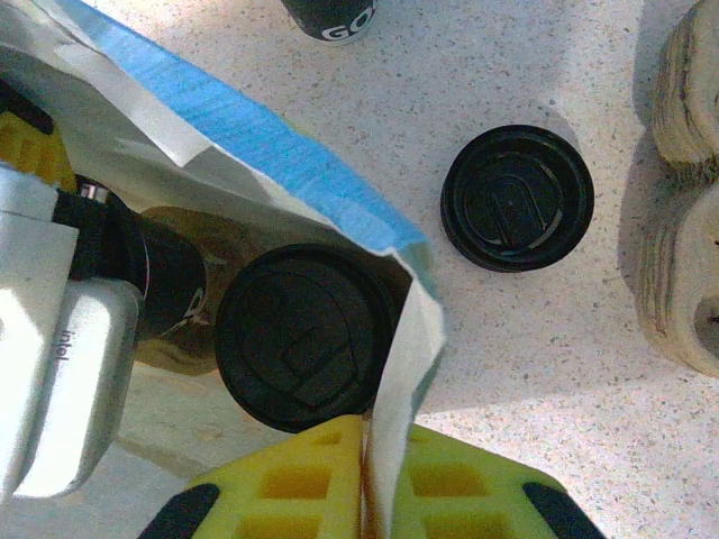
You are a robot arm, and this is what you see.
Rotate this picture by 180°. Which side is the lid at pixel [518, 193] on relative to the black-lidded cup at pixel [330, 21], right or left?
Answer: left
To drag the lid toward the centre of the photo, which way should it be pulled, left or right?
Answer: left
